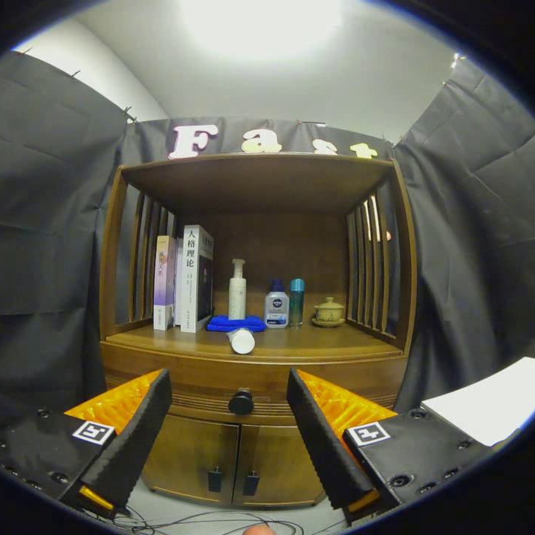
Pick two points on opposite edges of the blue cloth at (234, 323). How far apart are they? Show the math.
True size ~ 12.6 cm
Edges: (209, 323), (264, 323)
Apparent size = 264 - 209 = 55 px
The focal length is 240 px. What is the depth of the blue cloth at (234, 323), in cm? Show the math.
Distance = focal length * true size / apparent size = 240 * 12.6 / 55 = 55.0 cm
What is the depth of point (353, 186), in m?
0.48
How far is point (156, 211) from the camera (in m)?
0.60
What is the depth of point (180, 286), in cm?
55.5
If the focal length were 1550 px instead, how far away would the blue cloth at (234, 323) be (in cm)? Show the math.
Distance = focal length * true size / apparent size = 1550 * 12.6 / 55 = 355.1 cm
